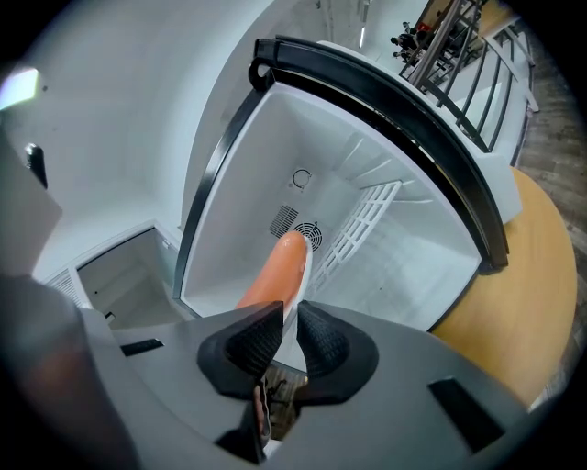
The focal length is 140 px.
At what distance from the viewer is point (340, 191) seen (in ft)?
1.055

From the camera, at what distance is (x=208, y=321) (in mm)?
63

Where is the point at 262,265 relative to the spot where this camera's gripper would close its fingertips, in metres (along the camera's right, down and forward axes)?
(-0.081, 0.045, 0.291)

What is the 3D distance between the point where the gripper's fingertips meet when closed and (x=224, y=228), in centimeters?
17.0

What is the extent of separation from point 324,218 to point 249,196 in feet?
0.634

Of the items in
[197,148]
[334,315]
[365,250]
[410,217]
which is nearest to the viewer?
[334,315]

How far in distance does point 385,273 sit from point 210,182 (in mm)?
440

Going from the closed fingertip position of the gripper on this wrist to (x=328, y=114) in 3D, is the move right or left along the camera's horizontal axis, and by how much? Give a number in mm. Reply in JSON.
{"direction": "right", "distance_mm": 47}

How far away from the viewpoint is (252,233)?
0.381m

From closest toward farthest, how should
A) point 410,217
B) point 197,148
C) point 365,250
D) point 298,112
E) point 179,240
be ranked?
point 298,112 → point 410,217 → point 365,250 → point 197,148 → point 179,240

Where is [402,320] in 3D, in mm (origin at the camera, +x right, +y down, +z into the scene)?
(229, 184, 214)

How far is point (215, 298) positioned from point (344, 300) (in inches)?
13.59

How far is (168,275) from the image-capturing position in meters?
1.261

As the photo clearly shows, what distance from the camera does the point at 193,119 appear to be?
0.767m

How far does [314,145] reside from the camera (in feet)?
0.742

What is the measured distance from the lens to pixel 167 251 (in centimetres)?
113.6

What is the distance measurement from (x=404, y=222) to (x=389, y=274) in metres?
0.146

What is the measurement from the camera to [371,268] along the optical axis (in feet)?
1.144

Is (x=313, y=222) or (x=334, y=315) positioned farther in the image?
(x=313, y=222)

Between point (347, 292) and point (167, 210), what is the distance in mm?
1667

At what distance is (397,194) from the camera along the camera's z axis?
189 mm

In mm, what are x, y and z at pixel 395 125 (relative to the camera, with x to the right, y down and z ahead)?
(102, -106, 97)

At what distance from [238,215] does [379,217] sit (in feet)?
0.751

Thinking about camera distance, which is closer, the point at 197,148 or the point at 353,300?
the point at 353,300

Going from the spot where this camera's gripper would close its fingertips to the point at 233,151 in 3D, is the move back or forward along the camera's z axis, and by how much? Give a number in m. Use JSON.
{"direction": "forward", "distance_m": 0.034}

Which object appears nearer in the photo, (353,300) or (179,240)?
(353,300)

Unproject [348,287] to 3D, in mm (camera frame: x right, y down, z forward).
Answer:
(163, 160, 368)
